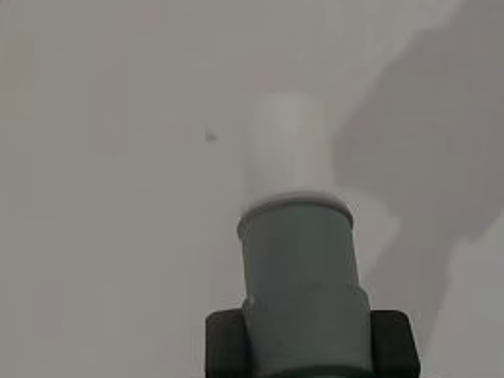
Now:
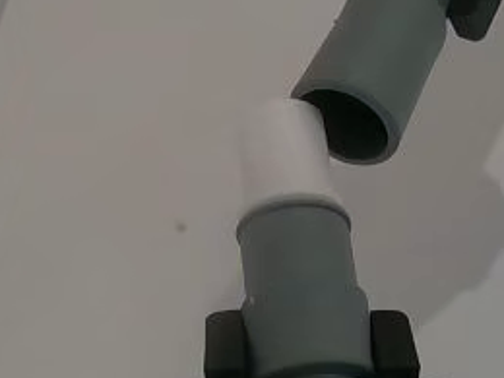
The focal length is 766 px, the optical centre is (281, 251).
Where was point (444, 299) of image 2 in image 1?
[483, 223]
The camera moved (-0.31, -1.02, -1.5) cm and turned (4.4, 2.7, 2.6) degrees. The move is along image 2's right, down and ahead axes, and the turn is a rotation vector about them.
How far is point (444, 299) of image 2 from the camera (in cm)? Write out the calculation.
Match in image 1: (483, 223)
Lens distortion: small
With the camera's turn undone = (483, 223) rotated by (-4.4, -2.7, -2.6) degrees = (445, 274)
Shift in y = 274 - 299 = -25 px
Pixels from centre = 274 - 251 = 23 px
Depth = (focal length * move down - pixels from centre * move ahead) / shift = (766 * (-1.02) - 23 * (-1.5)) / (-25) = (-781.32 - (-34.5)) / (-25) = -746.82 / (-25) = 29.9 cm
